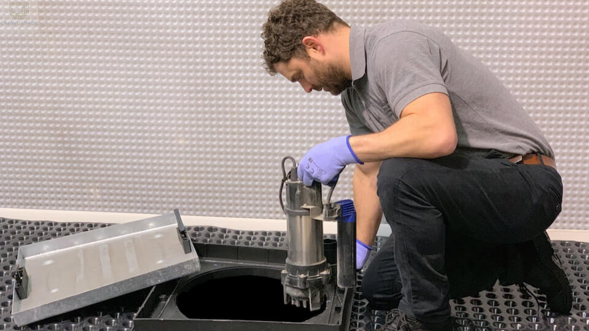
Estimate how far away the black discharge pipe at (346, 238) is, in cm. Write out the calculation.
Edges: (345, 199), (346, 289)
True span ≈ 22.2 cm
Span in the image = √((346 − 345)² + (289 − 199)²) = 90 px
Focal length ≈ 580 px
Depth = focal length × true span ÷ span in the image = 580 × 22.2 ÷ 90 = 143.1 cm
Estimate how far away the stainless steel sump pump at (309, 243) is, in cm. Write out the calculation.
Edges: (293, 157), (297, 307)
True span ≈ 37.1 cm
Span in the image = √((297 − 293)² + (307 − 157)²) = 150 px
Depth = focal length × true span ÷ span in the image = 580 × 37.1 ÷ 150 = 143.5 cm
